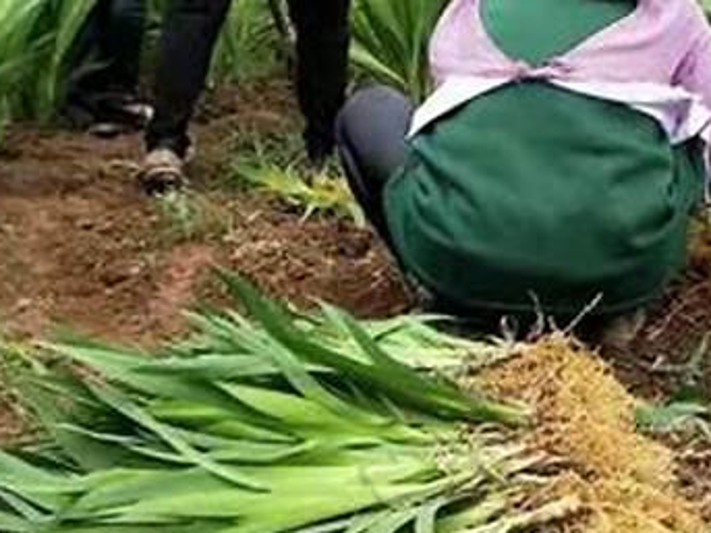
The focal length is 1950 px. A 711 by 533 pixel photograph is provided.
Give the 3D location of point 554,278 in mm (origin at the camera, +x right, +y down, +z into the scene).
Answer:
(272, 17, 2657)

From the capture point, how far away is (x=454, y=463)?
2.07m

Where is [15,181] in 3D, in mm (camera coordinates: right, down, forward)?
(-631, -159, 3693)

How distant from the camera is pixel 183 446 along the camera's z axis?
2.08 meters

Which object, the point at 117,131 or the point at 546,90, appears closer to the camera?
the point at 546,90

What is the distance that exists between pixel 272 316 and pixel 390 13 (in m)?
2.19

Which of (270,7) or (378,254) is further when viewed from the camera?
(270,7)

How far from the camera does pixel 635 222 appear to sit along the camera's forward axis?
267cm

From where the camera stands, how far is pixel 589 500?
2.00 meters

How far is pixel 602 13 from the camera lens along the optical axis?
8.89 ft

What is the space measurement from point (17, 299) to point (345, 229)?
0.69m

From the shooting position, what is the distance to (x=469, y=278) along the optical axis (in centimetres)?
268

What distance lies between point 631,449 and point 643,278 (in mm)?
608

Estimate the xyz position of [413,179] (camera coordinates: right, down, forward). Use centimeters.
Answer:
(8, -12, 279)

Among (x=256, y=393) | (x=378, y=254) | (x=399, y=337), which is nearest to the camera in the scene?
(x=256, y=393)

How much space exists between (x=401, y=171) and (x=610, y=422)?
0.76 meters

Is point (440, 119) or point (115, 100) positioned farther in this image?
point (115, 100)

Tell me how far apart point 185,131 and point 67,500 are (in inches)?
67.7

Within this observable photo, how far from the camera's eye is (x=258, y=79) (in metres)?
4.75

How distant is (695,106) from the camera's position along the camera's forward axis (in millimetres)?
2776

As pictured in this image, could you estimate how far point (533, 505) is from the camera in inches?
78.9

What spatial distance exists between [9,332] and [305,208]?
2.95ft

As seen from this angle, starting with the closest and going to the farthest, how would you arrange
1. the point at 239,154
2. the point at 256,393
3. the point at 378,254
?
the point at 256,393, the point at 378,254, the point at 239,154
